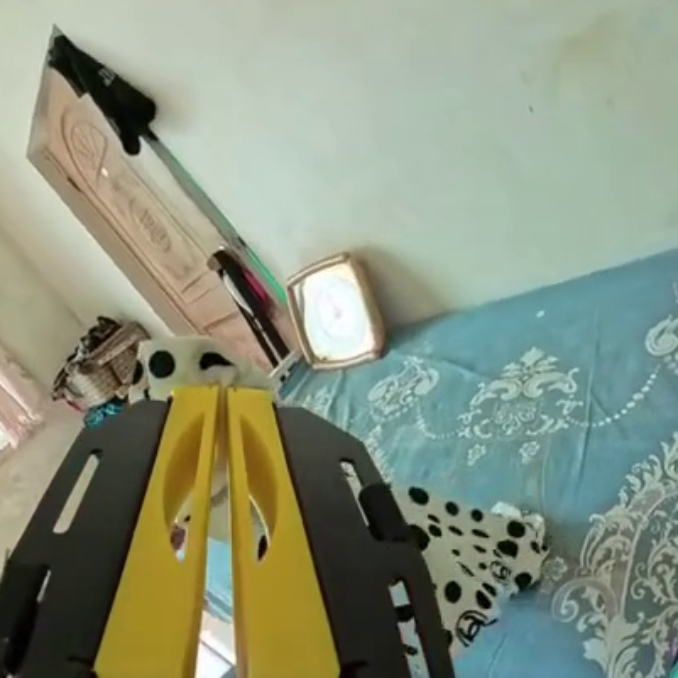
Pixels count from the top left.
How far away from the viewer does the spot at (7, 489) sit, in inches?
about 96.9 inches
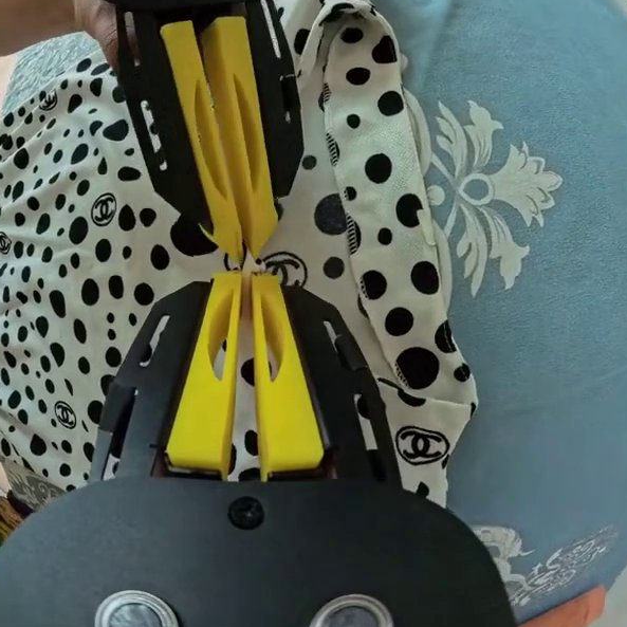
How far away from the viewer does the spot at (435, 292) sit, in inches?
about 6.7 inches
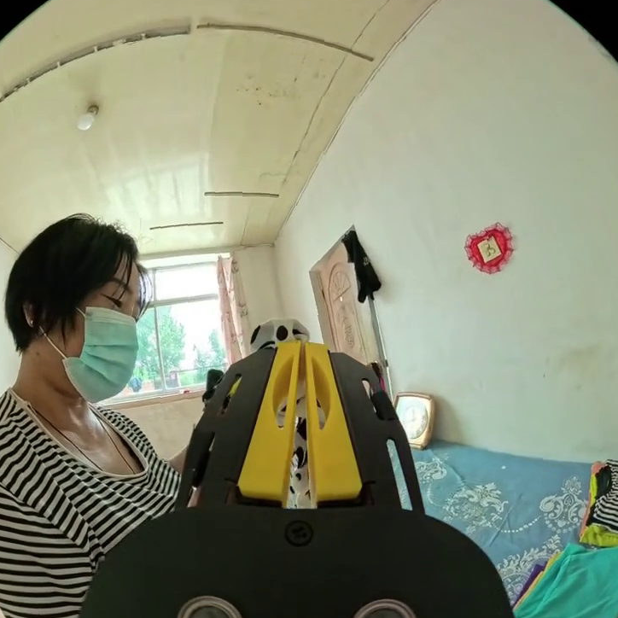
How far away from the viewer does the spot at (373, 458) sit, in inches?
about 2.4 inches
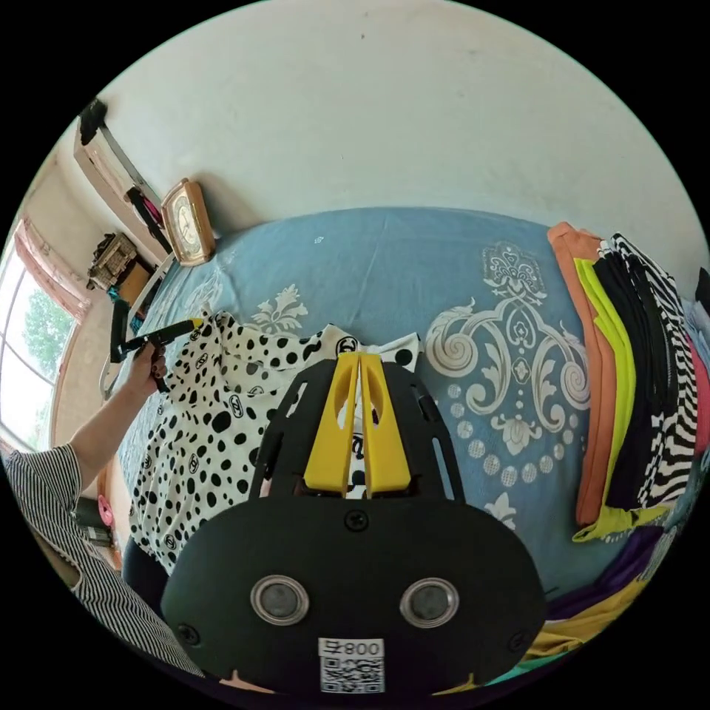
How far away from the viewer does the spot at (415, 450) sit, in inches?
about 2.7 inches
